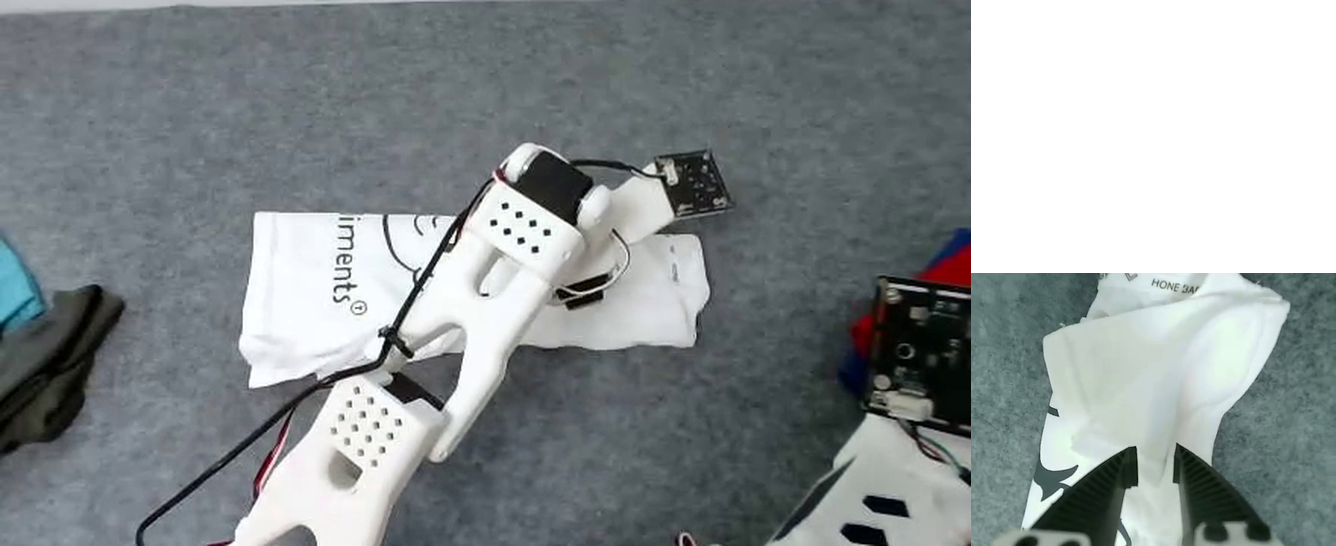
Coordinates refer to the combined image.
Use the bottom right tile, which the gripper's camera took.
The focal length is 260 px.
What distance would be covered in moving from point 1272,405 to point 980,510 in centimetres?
22.2

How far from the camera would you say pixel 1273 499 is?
0.166 metres

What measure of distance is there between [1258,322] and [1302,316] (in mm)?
36

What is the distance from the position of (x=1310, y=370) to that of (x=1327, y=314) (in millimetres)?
31

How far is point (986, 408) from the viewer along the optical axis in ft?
0.580

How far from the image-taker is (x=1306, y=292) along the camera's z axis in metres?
0.136

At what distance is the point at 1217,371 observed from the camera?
13.2 cm

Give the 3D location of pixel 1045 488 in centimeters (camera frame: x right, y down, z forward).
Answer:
(-7.5, 5.5, 18.2)

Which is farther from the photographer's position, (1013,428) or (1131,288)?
(1013,428)

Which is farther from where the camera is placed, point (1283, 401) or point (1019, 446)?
point (1019, 446)

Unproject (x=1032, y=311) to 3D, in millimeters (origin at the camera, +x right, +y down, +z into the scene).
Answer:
(-73, -60, 157)

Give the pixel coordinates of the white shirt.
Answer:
(1159, 369)

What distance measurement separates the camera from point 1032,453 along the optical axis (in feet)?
0.591

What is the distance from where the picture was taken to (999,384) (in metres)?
0.172

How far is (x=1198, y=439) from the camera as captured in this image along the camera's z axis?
5.70 inches

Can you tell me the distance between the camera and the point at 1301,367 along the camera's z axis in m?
0.145

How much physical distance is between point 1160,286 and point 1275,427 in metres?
0.105

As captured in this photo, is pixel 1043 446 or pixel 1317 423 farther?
pixel 1043 446
